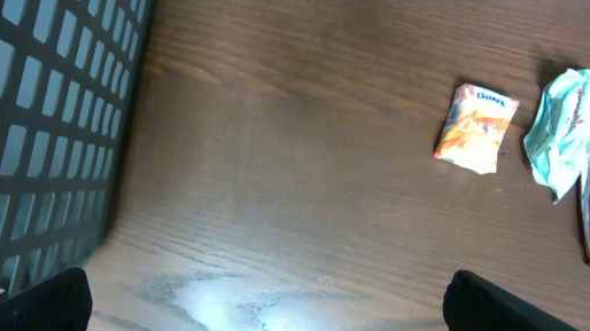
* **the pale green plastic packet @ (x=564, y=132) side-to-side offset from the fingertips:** Right by 26.6 cm.
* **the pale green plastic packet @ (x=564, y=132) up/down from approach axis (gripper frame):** Down by 4.9 cm.
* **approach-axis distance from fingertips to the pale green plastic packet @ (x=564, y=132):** 23.4 cm.
